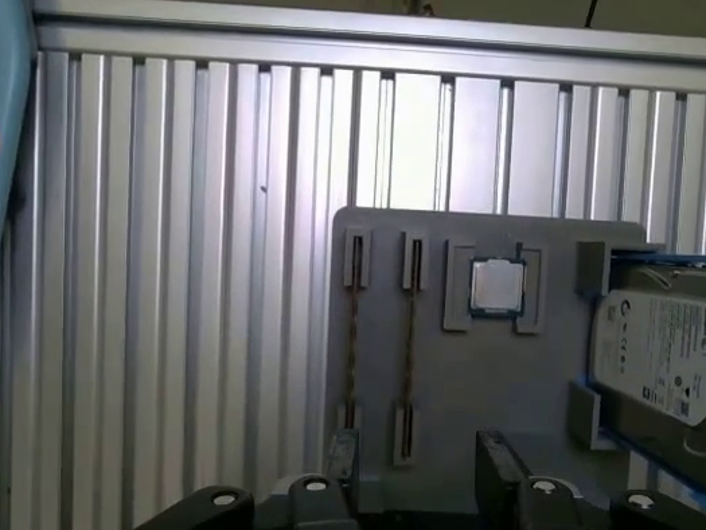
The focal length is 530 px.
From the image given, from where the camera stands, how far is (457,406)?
341mm

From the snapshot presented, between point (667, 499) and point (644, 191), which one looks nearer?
point (667, 499)

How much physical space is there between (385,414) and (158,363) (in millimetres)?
152

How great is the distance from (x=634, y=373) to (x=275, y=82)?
277 mm

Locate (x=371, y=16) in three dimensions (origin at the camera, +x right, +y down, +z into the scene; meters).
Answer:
(0.012, -0.158, 0.343)

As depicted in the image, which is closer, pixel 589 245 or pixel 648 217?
pixel 589 245

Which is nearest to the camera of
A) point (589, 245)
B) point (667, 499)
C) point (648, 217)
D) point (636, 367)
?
point (667, 499)

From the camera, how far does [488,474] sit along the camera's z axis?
5.11 inches

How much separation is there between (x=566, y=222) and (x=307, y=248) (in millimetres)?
169

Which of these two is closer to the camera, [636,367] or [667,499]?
[667,499]

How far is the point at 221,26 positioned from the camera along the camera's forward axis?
34.3 centimetres

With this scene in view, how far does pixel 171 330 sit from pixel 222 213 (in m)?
0.08

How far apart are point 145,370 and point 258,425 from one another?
8.2cm

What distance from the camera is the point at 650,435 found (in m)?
0.27

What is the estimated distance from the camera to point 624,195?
346mm

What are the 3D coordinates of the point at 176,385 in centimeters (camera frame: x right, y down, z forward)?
(-11.5, 7.9, 35.0)

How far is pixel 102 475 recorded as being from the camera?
0.35m

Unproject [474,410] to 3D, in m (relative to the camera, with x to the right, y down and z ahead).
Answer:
(0.079, 0.096, 0.341)

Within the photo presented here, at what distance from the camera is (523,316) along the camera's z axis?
33.2cm

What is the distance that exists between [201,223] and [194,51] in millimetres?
109

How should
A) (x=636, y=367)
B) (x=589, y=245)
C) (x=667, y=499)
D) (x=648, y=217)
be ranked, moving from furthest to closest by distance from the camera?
(x=648, y=217), (x=589, y=245), (x=636, y=367), (x=667, y=499)

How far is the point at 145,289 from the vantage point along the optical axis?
34.9 cm

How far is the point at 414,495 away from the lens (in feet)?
1.12
